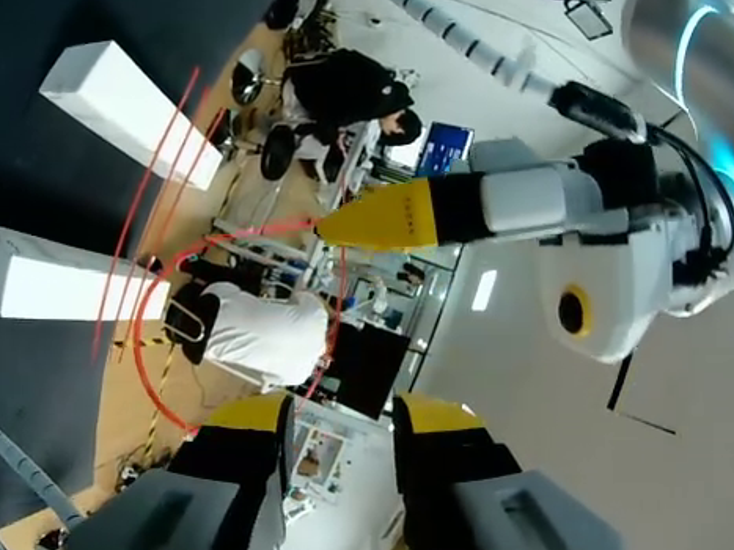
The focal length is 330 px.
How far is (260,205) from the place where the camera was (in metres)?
2.569

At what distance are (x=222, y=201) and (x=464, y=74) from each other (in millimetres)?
2409

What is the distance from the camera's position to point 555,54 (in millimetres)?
1859

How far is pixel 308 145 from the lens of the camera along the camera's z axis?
1733 mm

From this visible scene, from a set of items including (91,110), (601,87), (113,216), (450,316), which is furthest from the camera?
(450,316)

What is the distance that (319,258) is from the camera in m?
1.969

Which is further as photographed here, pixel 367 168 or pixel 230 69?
pixel 367 168

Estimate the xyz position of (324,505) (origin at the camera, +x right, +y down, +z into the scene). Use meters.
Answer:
(-0.569, 3.504, 4.114)

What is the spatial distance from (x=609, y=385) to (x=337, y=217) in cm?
211.4

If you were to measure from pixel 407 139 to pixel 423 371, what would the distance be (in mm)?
5198

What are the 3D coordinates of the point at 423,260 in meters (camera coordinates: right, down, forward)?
(1.056, -0.272, 6.125)

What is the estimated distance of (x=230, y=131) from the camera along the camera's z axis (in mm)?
1718

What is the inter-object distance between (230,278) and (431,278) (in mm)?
4817

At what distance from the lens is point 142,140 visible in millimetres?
281

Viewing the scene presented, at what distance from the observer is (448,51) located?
7.691 feet

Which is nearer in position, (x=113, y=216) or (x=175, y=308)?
(x=113, y=216)

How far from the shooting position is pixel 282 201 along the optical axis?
3.117 metres

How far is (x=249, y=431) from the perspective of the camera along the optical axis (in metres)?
0.071

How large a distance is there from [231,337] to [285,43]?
194.0 centimetres

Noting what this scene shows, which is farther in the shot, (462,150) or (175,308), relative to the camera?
(462,150)

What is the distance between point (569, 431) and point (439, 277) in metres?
4.731

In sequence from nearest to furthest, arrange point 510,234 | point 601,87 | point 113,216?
1. point 510,234
2. point 113,216
3. point 601,87

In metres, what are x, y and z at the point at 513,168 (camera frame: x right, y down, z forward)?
(0.055, -0.039, 0.111)
